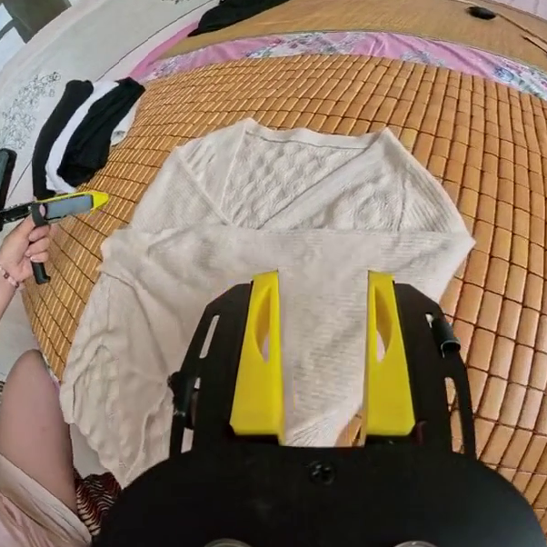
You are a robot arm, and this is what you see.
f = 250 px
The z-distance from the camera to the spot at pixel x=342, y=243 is 25.3 centimeters.
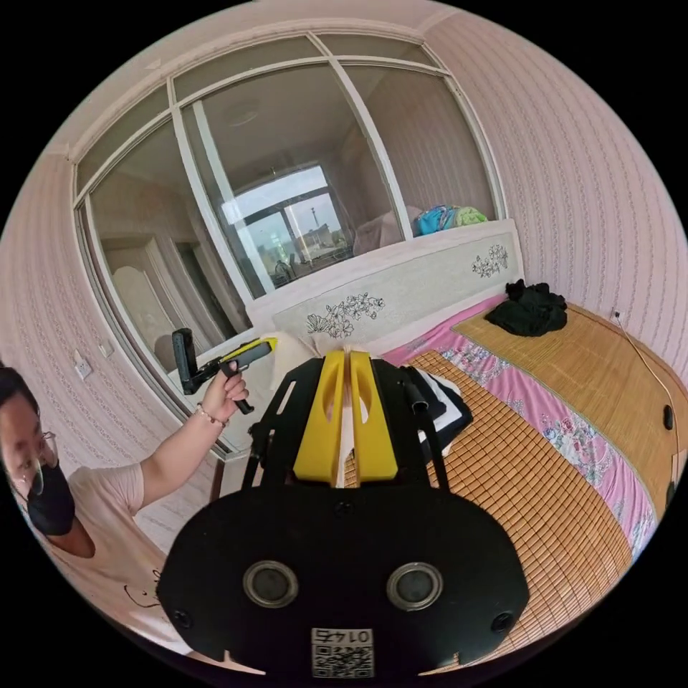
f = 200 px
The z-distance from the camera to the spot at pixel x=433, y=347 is 93.7 centimeters.
